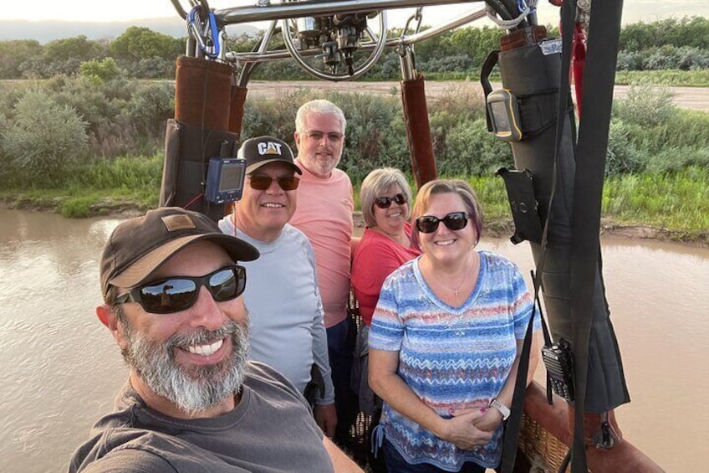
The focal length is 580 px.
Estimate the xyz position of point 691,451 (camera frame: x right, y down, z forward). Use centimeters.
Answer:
(175, 112, 301)

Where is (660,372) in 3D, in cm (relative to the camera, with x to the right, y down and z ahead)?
(195, 87, 370)

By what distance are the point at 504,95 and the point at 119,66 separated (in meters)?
21.9

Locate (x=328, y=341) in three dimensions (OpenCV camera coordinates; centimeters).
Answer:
(-10, 40, 222)

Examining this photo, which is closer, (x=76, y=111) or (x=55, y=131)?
(x=55, y=131)

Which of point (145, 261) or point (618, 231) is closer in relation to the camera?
point (145, 261)

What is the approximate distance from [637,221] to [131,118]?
1062 cm

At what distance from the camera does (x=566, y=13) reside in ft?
2.96

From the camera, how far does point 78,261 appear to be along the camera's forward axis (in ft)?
21.2

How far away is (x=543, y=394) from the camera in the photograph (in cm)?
154

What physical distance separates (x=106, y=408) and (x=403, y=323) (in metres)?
3.04

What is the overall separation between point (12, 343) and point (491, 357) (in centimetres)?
443

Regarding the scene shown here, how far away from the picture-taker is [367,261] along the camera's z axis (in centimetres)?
204

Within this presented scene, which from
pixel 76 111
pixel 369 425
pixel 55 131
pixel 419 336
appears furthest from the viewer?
pixel 76 111

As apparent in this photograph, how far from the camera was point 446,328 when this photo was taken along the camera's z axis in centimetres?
160

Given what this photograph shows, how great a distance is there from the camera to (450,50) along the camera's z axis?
16.8m

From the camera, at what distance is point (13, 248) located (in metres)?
7.04

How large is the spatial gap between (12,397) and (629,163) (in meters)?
8.44

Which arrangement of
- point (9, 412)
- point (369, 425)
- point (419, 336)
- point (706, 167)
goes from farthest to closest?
point (706, 167), point (9, 412), point (369, 425), point (419, 336)

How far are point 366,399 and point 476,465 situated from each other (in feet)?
1.56

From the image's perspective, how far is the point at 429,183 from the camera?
1.76 m

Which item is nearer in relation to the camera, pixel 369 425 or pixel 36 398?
pixel 369 425

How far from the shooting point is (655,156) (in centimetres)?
900
